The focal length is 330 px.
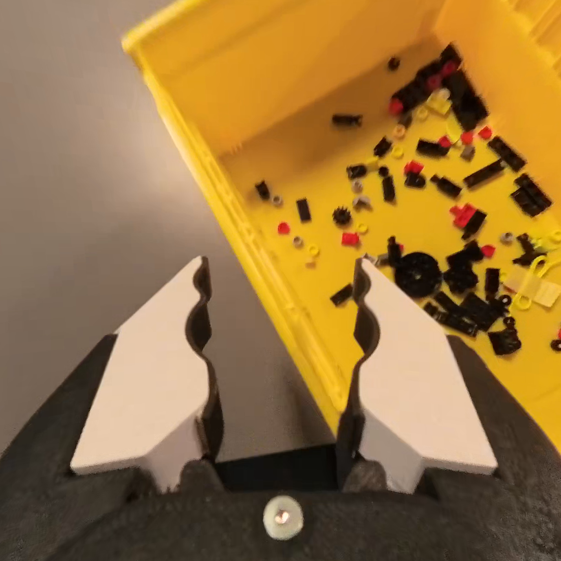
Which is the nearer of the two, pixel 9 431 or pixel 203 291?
pixel 203 291

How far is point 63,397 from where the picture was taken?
0.073 meters

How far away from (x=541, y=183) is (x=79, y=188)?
0.335 m

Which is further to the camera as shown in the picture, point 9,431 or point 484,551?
point 9,431

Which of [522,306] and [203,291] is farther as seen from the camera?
[522,306]

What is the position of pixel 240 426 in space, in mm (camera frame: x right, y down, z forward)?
(-28, 105, 232)

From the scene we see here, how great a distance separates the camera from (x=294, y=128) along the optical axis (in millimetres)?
247

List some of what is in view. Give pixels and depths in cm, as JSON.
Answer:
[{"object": "black round disc", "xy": [418, 272], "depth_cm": 22.5}, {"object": "yellow plastic bin", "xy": [276, 43], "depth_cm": 19.0}]

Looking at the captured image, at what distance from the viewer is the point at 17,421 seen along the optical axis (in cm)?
24.5

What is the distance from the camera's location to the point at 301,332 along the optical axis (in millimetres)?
150

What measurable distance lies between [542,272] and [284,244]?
176 millimetres

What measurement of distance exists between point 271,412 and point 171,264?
131 millimetres

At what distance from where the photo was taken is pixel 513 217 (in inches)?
9.00

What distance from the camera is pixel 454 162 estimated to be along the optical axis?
0.237 metres

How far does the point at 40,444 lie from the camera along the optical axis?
6.3 centimetres

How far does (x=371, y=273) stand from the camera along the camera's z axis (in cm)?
12.0

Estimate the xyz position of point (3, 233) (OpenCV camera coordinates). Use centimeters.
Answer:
(-21.4, -3.5, 26.1)

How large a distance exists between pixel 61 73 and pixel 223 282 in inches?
8.33
